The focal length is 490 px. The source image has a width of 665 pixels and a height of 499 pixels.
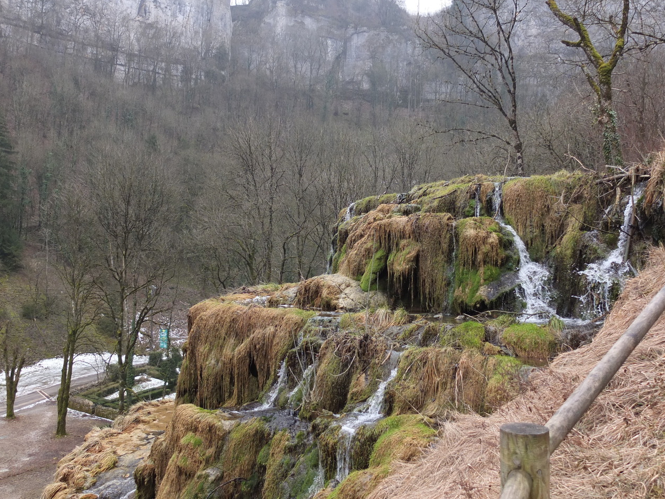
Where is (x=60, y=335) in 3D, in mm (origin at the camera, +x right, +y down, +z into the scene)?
(-15609, 4946, 27808)

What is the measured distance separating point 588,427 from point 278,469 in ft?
12.7

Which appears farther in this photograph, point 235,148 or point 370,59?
point 370,59

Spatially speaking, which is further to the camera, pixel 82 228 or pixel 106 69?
pixel 106 69

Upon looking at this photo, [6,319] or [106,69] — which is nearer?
[6,319]

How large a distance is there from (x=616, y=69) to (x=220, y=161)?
22.6 meters

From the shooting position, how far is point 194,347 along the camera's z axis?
10.0 metres

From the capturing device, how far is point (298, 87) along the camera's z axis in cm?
5109

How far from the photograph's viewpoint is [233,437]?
625 centimetres

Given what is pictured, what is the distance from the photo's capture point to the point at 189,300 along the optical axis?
3154 cm

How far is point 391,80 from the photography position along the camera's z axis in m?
52.7

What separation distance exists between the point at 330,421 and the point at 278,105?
45389 millimetres

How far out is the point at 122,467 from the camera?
9.49m

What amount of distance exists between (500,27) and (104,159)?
60.5ft

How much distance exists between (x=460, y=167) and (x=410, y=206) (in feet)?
47.2

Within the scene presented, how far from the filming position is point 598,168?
37.9ft

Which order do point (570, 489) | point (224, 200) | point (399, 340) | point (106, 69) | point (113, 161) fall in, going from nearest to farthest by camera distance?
1. point (570, 489)
2. point (399, 340)
3. point (113, 161)
4. point (224, 200)
5. point (106, 69)

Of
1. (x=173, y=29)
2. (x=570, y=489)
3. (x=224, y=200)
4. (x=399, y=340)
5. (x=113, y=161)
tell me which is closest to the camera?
(x=570, y=489)

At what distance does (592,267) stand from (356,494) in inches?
209

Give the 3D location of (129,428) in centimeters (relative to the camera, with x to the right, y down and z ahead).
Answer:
(-500, 441, 1191)

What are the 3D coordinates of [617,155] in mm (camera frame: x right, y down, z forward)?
(5490, -1818, 9410)

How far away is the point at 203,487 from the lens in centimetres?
605

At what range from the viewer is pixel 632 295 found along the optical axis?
5075 millimetres
